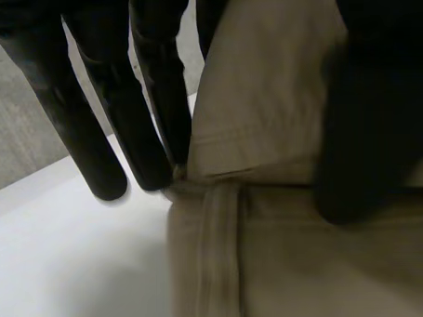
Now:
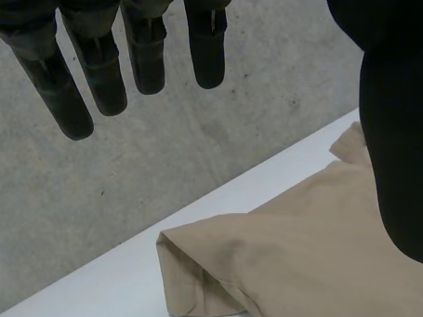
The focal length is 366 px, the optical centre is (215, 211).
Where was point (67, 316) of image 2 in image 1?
out of view
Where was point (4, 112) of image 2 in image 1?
out of view
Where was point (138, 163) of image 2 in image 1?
out of view
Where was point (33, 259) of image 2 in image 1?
out of view
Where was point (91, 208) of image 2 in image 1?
out of view
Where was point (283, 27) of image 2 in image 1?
out of view
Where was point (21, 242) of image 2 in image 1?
out of view
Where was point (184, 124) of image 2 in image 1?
out of view
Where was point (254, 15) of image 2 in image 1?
out of view
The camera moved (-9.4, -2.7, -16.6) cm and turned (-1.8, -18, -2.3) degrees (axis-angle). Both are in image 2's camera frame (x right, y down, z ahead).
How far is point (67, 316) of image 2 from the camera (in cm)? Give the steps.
In image 1: out of view, so can't triangulate
Depth ≈ 50.3 cm
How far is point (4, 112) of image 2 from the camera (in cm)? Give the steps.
In image 1: out of view, so can't triangulate
Depth ≈ 57.7 cm
